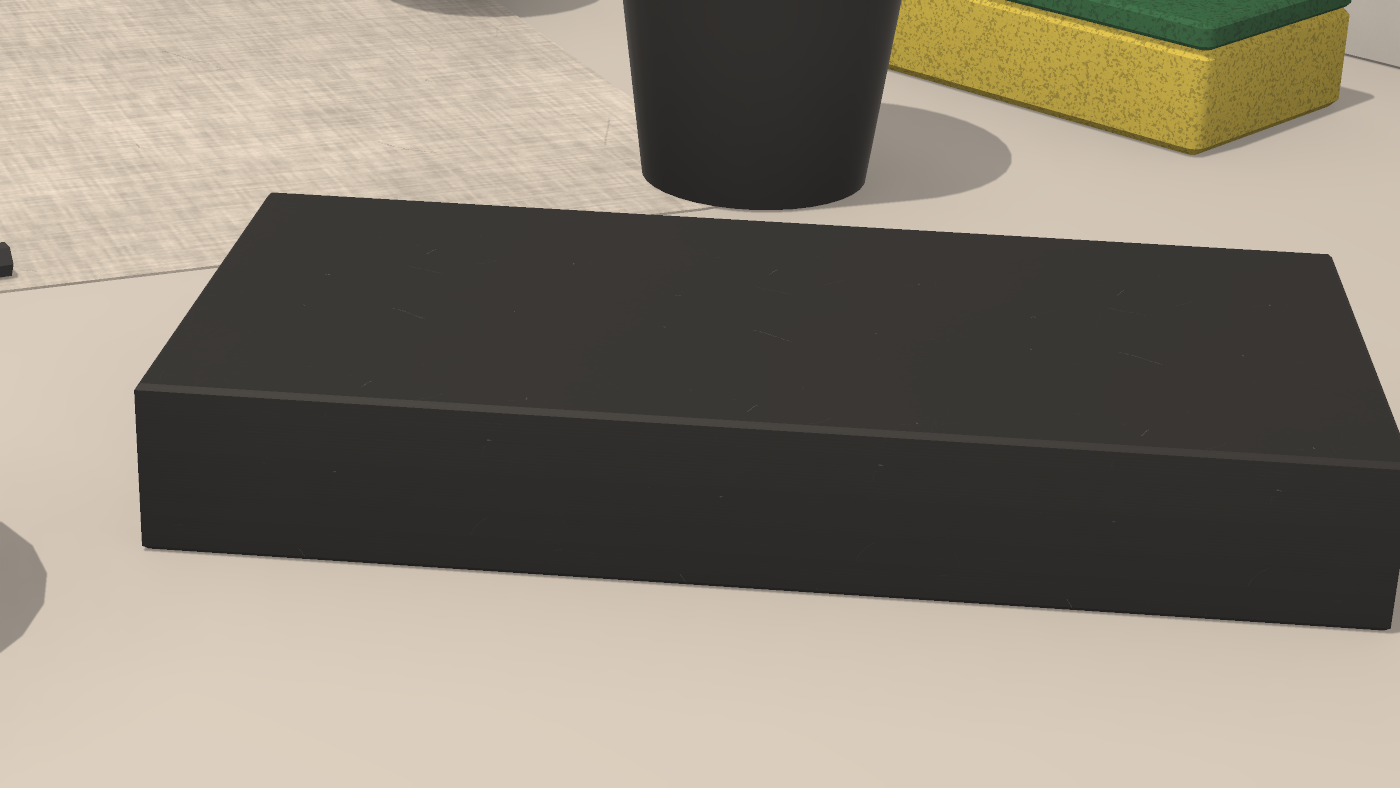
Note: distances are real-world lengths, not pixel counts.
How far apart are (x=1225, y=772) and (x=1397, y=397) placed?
138 mm

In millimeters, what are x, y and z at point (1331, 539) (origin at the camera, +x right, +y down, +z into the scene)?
(90, 21, 390)

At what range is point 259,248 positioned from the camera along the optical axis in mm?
448

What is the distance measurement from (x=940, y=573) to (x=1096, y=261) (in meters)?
0.08

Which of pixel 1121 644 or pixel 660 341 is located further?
pixel 660 341

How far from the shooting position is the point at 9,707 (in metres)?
0.36

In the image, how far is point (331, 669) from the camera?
375 millimetres

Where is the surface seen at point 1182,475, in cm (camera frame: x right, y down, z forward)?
(6.8, 1.2, 38.8)

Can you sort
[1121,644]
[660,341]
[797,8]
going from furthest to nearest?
1. [797,8]
2. [660,341]
3. [1121,644]

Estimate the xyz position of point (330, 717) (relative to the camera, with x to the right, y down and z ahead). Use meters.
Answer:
(-0.049, 0.043, 0.363)

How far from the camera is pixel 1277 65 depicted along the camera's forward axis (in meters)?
0.61

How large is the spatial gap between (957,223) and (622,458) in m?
0.17

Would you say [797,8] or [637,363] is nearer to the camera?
[637,363]

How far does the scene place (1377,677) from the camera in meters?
0.38

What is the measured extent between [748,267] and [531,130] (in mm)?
159

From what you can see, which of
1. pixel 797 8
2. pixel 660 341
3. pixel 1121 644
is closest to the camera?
pixel 1121 644

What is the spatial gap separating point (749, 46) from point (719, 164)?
2.7 cm

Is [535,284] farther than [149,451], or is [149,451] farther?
[535,284]

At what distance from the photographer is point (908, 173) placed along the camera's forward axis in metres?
0.58

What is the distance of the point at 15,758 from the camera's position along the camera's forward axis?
0.35 metres

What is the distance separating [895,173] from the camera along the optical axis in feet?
1.90

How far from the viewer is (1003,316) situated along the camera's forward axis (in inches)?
17.00

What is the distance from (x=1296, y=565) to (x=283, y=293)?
16.0 centimetres
